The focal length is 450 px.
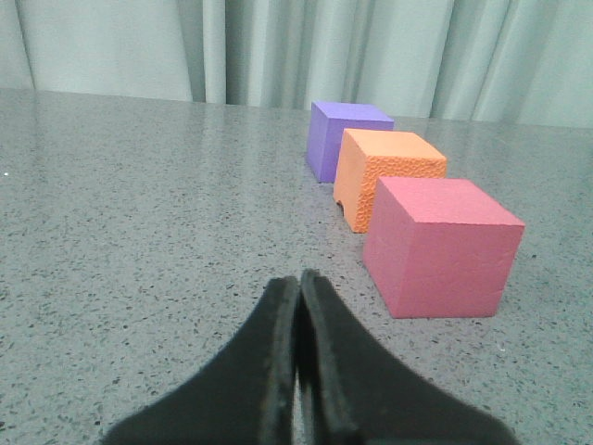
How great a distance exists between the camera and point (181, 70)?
0.604 metres

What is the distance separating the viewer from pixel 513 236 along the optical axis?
0.230 meters

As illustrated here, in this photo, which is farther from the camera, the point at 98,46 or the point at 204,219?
the point at 98,46

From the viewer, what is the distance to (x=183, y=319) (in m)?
0.223

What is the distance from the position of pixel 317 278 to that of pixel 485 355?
0.489ft

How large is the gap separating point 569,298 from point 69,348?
276 mm

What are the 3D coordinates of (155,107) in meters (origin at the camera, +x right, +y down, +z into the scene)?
(-0.178, -0.118, 0.570)

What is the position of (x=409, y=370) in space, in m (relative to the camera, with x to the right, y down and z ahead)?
(0.018, 0.028, 0.075)

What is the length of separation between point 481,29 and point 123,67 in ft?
1.591

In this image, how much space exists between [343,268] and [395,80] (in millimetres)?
455

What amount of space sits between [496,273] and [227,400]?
209 millimetres

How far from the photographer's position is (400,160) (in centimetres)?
30.7

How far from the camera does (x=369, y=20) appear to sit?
0.639 meters

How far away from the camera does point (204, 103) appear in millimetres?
618

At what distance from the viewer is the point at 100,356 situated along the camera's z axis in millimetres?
197

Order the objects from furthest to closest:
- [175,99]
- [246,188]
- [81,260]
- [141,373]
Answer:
[175,99]
[246,188]
[81,260]
[141,373]

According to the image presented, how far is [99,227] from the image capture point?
293 millimetres

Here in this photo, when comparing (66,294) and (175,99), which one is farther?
(175,99)

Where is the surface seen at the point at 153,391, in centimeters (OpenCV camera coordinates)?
(-5.7, 7.6, 18.3)

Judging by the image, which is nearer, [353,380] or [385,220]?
[353,380]

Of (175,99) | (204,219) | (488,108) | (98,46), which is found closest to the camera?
(204,219)

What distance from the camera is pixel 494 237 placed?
0.228 metres
